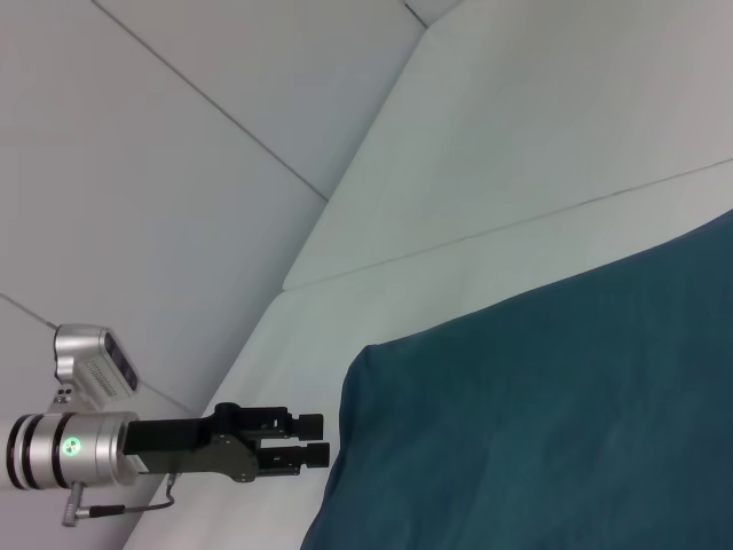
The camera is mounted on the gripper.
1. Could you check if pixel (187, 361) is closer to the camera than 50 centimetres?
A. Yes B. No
B
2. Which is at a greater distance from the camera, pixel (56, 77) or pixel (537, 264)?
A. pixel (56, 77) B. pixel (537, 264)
A
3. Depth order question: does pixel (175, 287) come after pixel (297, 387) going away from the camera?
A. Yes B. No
A
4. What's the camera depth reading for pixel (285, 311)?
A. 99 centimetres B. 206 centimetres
A
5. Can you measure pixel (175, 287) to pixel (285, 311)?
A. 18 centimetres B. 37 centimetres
A
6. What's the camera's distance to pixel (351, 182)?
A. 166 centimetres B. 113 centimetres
B
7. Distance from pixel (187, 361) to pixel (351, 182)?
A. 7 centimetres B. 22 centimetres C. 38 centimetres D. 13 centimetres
C
